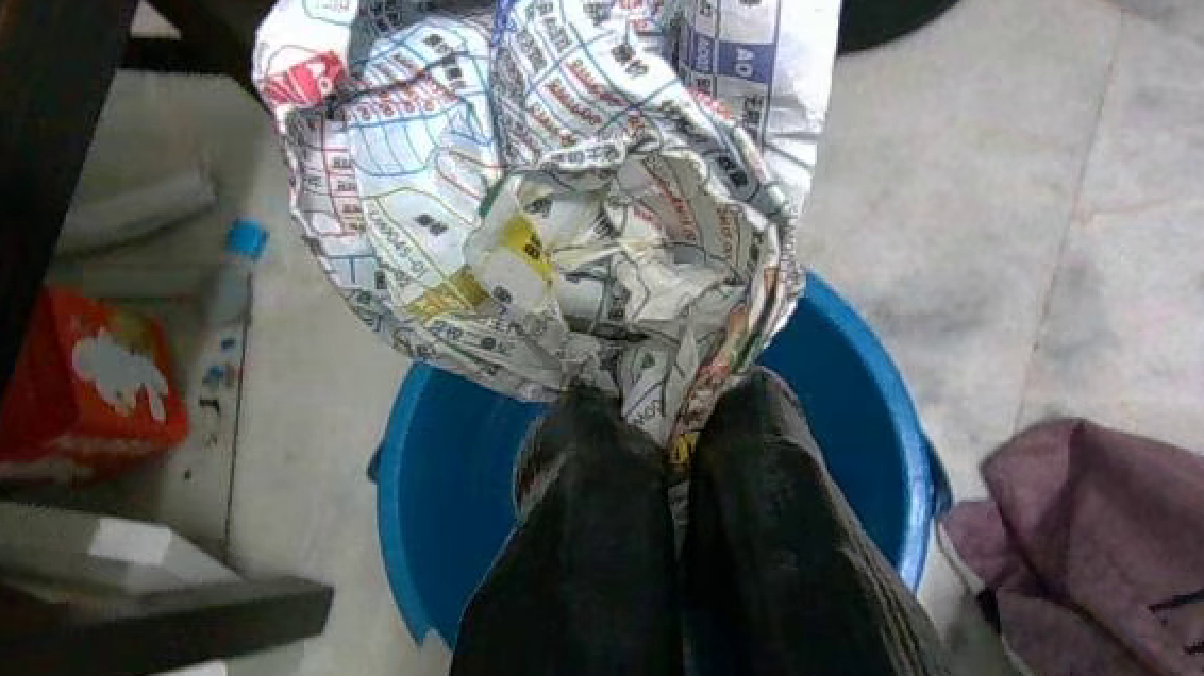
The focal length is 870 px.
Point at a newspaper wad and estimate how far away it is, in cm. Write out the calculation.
Location: (547, 132)
Opposite edges: (262, 97), (810, 170)
Size in pixels = √((810 − 262)² + (170 − 97)²) = 553 px
True size ≈ 6.3 cm
Distance from the camera = focal length × true size ÷ size in pixels = 870 × 6.3 ÷ 553 = 9.9 cm
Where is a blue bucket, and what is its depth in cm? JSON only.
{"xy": [898, 502], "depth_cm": 40.8}
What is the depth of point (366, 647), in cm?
67.3
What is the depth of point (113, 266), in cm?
77.0
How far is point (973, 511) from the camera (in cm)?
61.5
